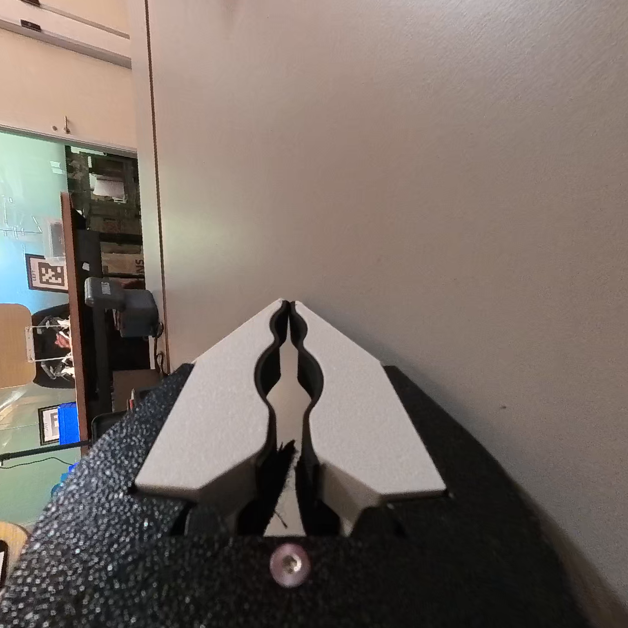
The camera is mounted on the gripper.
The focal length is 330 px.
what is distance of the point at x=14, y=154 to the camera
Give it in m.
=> About 3.008m
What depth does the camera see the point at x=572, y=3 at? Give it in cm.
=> About 7.3cm
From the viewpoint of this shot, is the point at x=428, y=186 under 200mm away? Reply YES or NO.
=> YES
